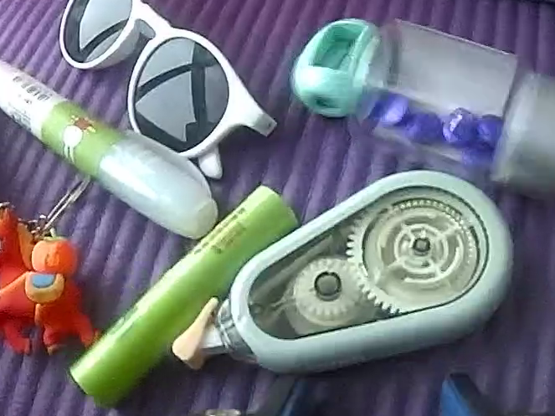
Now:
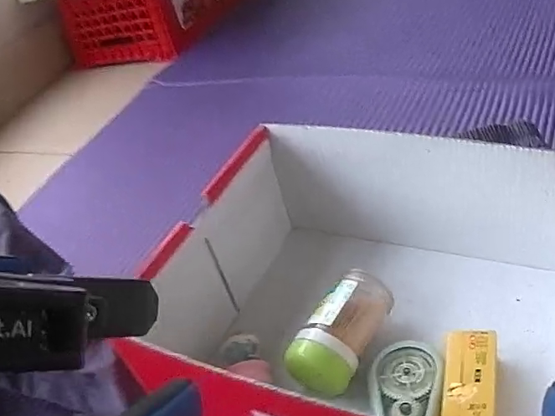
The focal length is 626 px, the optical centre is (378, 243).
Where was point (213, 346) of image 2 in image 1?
out of view
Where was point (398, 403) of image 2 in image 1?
out of view
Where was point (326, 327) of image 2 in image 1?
out of view
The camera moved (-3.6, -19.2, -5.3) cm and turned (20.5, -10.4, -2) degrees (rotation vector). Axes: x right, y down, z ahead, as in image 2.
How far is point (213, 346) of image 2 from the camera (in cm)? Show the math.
In image 1: out of view, so can't triangulate
Depth by eye ≈ 45.2 cm
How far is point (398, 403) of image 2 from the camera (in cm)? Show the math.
In image 1: out of view, so can't triangulate
Depth by eye ≈ 38.3 cm
